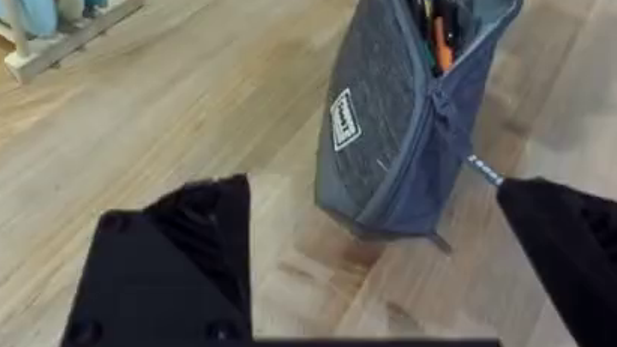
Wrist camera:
[INFO] 3D dist the wooden rack @ column 63, row 48 to the spot at pixel column 56, row 137 (inches): 3.1
[INFO] camera-to-wooden rack @ column 63, row 48 distance (inches): 14.8
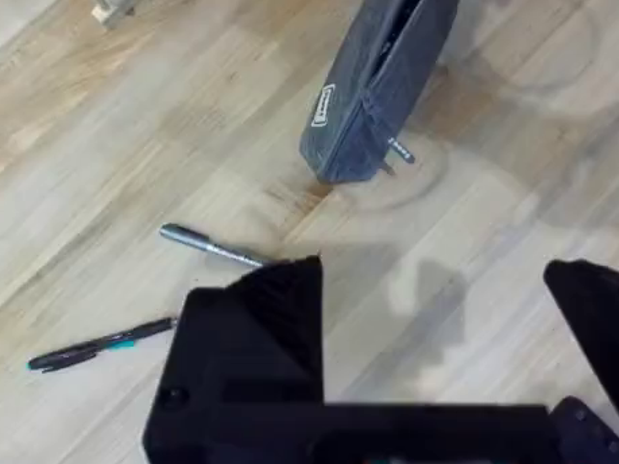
[INFO] 3D dist the dark pen @ column 99, row 348 to the silvery pen @ column 209, row 244 (inches): 5.2
[INFO] camera-to-silvery pen @ column 209, row 244 distance (inches): 17.8
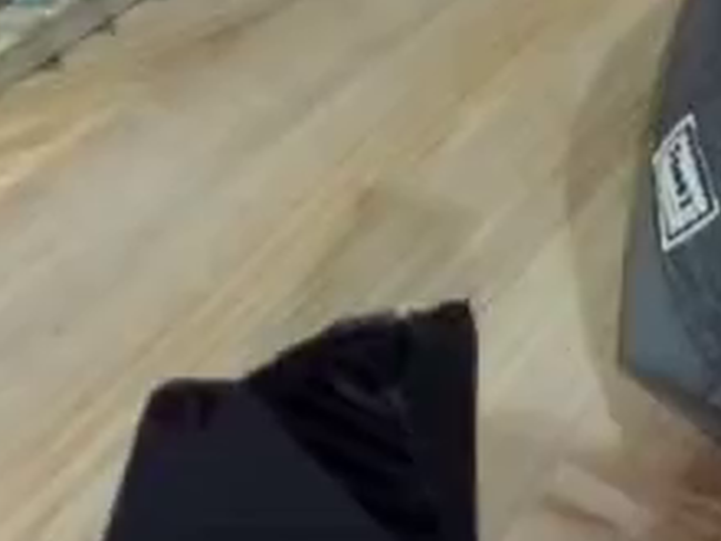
[INFO] 3D dist the spot at pixel column 624, row 136 to the spot at pixel column 342, row 208 (inches): 4.0
[INFO] camera-to-spot at pixel column 342, row 208 distance (inches): 14.6
